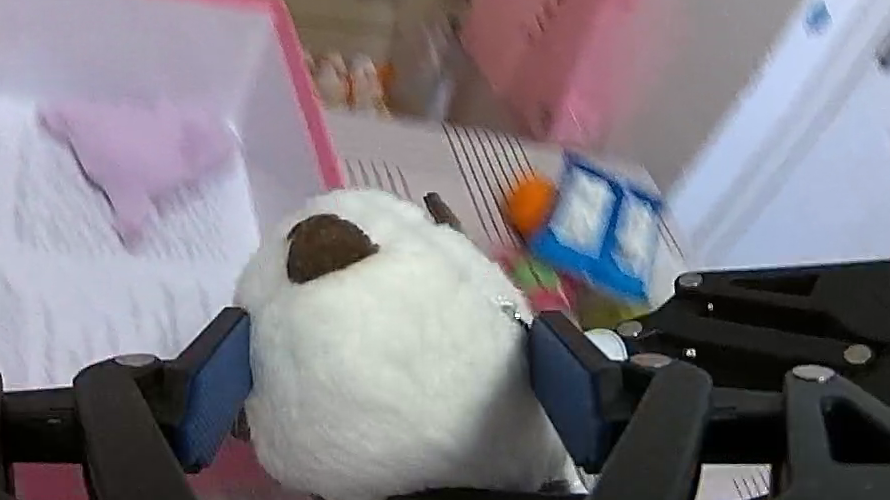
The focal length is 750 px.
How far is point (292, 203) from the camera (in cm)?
40.0
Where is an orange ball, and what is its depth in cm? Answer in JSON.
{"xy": [528, 197], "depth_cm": 54.3}
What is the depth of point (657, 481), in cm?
7.1
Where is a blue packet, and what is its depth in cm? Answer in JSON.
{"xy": [601, 229], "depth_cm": 49.3}
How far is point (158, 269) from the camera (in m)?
0.404
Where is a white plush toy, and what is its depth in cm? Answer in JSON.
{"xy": [393, 351], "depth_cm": 13.9}
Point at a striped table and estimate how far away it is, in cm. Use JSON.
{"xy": [458, 151], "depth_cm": 60.6}
